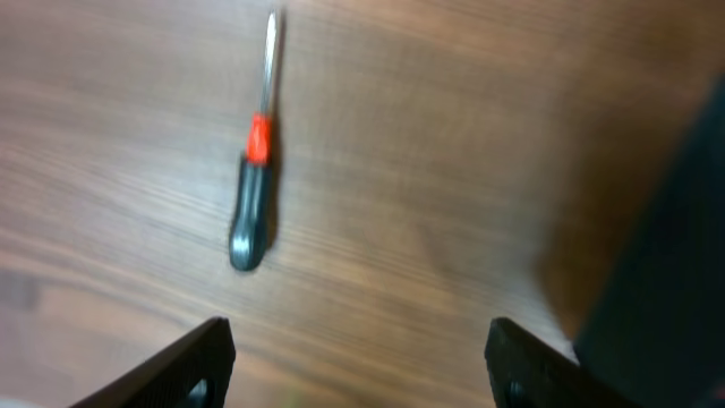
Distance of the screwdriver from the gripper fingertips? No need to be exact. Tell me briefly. The screwdriver is located 13 centimeters from the end effector's fingertips.
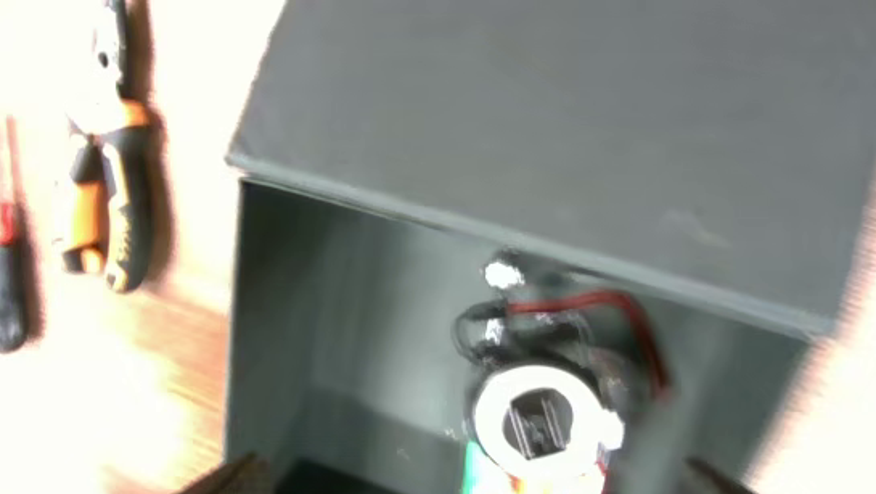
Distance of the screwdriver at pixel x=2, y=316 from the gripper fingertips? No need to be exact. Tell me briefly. The screwdriver at pixel x=2, y=316 is located 36 centimeters from the end effector's fingertips.
